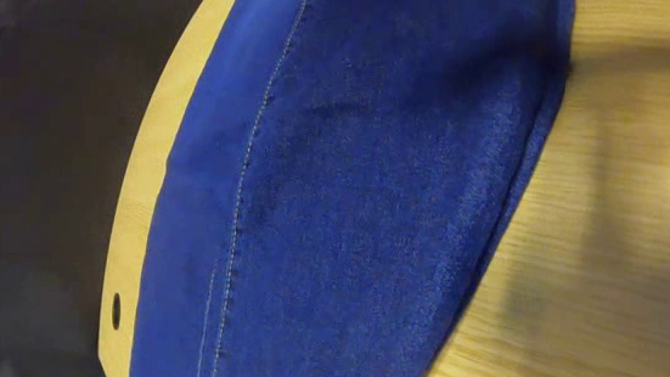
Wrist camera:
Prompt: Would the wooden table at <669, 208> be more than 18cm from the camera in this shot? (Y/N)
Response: N

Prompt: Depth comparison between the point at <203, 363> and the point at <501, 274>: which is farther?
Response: the point at <203, 363>

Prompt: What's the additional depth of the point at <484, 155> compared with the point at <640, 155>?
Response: 3.1cm

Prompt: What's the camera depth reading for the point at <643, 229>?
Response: 7.5cm

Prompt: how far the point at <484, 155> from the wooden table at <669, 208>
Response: 5.6cm

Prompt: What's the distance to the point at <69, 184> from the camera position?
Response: 44.9cm

